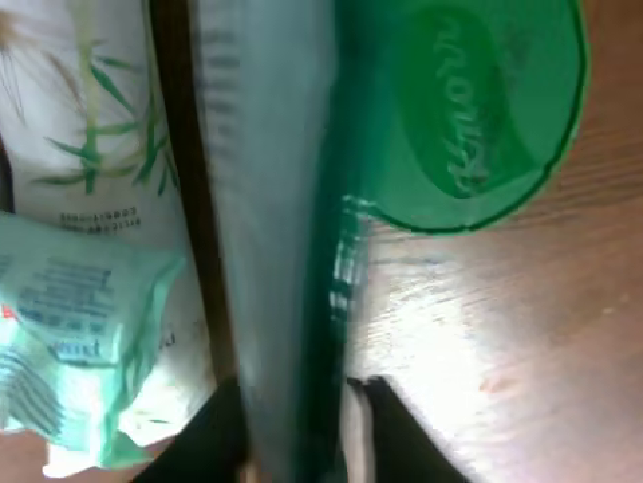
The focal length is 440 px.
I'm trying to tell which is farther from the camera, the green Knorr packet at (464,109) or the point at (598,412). point at (598,412)
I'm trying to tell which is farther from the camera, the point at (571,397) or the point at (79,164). point at (571,397)
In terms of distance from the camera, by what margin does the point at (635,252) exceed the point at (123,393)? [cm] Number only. 12.4
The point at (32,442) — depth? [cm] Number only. 19.1
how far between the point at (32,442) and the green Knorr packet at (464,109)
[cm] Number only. 22.3
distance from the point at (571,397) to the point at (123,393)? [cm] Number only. 25.5
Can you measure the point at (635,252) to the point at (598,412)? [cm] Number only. 10.5
